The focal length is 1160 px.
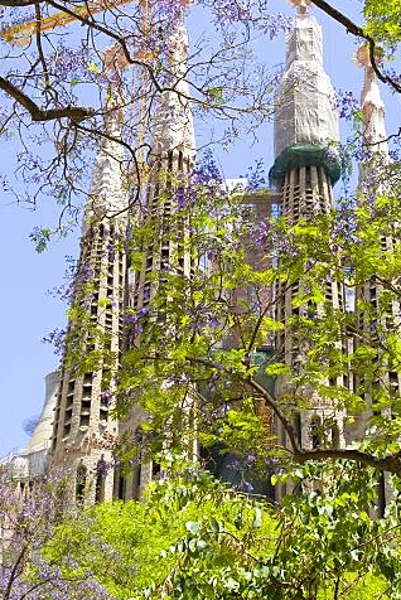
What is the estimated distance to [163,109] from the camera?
39.7ft

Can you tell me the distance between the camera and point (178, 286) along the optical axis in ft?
32.6

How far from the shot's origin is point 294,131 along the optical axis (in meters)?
62.5

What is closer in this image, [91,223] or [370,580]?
[91,223]

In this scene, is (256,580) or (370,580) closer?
(256,580)

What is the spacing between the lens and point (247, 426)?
972cm

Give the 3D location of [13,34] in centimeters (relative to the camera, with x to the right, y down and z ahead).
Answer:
(-219, -310, 1340)

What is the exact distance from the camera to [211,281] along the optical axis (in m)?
10.3

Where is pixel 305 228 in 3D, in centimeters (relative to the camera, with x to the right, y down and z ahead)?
(89, -61, 984)

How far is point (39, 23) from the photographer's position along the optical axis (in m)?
9.32

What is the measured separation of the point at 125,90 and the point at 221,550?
5133 millimetres

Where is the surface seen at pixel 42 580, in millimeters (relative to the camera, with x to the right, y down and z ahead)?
(-2103, 3712, 15857)

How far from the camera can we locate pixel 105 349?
1066 centimetres

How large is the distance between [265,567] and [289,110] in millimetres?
56146

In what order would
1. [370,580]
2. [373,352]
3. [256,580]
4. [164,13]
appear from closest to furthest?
1. [256,580]
2. [373,352]
3. [164,13]
4. [370,580]

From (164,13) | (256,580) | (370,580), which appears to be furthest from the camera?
(370,580)

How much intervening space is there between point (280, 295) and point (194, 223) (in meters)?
1.54

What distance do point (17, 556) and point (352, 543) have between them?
1085 centimetres

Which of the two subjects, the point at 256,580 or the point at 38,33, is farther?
the point at 38,33

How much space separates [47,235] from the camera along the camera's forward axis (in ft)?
34.1

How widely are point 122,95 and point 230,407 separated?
3.16m

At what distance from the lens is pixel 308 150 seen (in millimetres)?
60248

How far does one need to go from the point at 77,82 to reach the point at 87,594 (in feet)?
29.9
